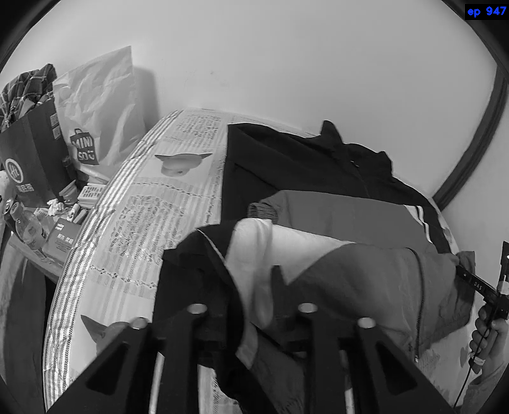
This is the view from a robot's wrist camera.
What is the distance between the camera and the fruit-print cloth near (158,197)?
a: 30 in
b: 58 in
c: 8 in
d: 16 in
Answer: c
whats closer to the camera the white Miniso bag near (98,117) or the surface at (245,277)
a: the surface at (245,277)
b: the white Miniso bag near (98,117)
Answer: a
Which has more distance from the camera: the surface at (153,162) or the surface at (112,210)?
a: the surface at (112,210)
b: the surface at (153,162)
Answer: b
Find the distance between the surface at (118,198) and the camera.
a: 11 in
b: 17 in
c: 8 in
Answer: c
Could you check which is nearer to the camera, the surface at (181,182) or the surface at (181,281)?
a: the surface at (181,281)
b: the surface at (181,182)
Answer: a
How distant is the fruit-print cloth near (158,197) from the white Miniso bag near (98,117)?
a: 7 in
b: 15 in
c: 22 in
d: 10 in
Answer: d
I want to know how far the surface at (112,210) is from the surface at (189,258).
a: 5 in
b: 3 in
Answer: a
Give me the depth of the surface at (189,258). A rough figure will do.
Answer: 5 in
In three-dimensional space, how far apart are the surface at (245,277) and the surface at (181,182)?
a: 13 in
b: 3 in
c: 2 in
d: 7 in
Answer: d
